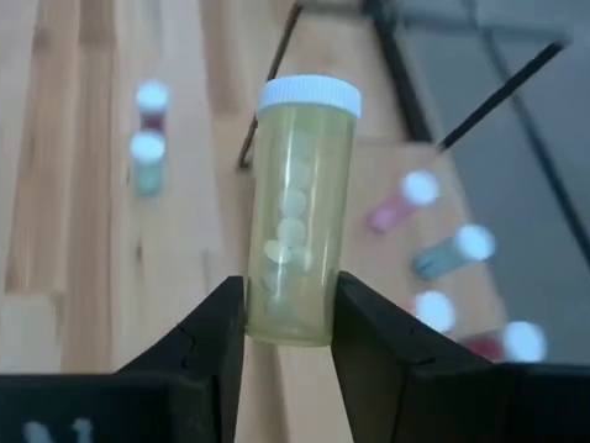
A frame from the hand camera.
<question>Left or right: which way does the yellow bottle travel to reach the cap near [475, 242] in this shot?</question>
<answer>right</answer>
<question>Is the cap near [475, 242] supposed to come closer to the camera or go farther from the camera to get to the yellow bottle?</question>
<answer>closer</answer>
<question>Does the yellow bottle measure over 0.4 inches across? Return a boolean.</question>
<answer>true</answer>
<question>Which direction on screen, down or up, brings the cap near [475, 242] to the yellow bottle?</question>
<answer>up</answer>
